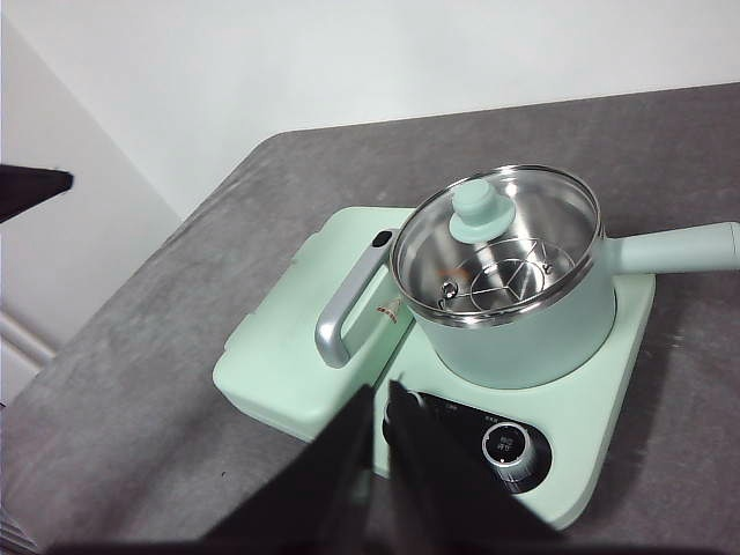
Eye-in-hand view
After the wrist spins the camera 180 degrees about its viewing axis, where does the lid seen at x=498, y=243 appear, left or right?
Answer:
left
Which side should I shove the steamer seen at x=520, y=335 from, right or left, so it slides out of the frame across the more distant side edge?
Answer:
right
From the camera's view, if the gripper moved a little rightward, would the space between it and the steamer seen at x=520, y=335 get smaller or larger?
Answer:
smaller
